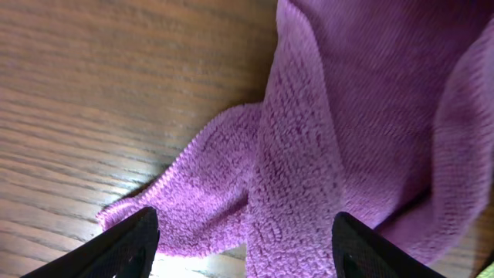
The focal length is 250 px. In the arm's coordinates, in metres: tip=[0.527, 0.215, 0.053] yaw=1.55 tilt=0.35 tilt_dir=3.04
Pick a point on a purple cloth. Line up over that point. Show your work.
Purple cloth: at (364, 138)
Spot straight below the gripper: (242, 195)
Gap right in the image ~ 0.068 m
Gap up in the image ~ 0.031 m
Image right, in the arm's axes = (cos(yaw), sin(yaw)) = (cos(1.55), sin(1.55)) = (0.021, 1.000)
Image up, in the arm's axes = (-sin(yaw), cos(yaw)) = (-1.000, 0.021)
Move = gap right * image right + gap up * image up = 0.068 * (0.021, 1.000) + 0.031 * (-1.000, 0.021) = (-0.030, 0.069) m
Target = tip + move = (0.527, 0.215) + (-0.030, 0.069) = (0.497, 0.284) m
Distance to move = sqrt((-0.030)**2 + 0.069**2) = 0.075 m
Already lined up (within 0.02 m)? 0.075 >= 0.02, so no
